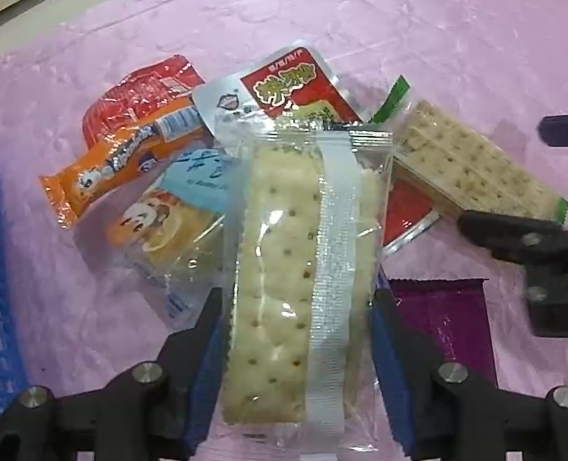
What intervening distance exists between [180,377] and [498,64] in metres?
0.28

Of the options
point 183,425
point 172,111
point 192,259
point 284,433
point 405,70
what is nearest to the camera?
point 183,425

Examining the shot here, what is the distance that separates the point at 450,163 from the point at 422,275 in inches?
2.37

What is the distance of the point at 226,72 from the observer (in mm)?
239

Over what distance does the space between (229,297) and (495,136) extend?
7.70 inches

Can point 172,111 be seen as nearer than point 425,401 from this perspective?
No

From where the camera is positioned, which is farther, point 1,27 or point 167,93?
point 1,27

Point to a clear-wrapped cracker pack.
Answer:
(304, 277)

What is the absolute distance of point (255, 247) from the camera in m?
0.11

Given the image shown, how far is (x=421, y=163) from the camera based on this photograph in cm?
19.0

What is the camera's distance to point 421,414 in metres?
0.07

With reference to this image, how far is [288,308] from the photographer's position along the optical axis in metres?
0.11

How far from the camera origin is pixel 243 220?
0.355ft

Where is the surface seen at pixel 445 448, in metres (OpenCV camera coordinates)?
(0.032, 0.045, 0.066)

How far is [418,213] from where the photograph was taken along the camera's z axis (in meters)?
0.19

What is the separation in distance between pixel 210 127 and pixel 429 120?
0.12 metres

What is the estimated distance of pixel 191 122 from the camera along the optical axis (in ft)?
0.66

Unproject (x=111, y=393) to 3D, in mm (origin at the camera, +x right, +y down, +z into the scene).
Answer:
(-35, 34, 71)
